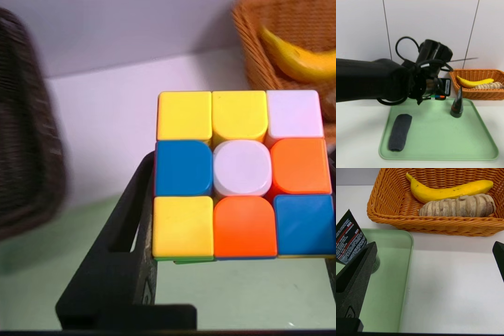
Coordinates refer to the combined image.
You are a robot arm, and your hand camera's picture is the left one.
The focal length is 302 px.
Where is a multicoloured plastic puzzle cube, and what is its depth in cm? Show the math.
Location: (242, 168)
Endpoints: (155, 176), (329, 174)
Size in the image = sqrt((329 - 155)**2 + (176 - 174)**2) = 174 px
Physical size ~ 5.7 cm
Depth = focal length * physical size / size in the image = 302 * 5.7 / 174 = 9.9 cm
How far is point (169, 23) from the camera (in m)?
0.346
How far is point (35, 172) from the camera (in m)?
0.304
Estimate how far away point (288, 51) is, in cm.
37.7
